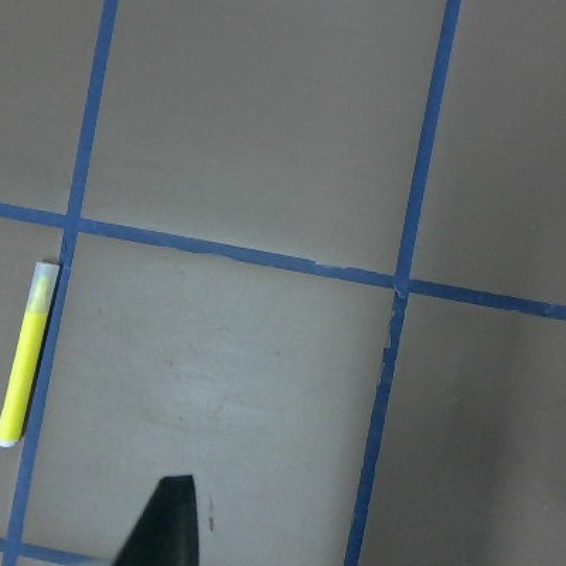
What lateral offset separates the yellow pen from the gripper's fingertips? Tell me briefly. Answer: It's 9.3 inches left.
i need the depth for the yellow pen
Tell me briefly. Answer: About 18.2 inches from the camera.
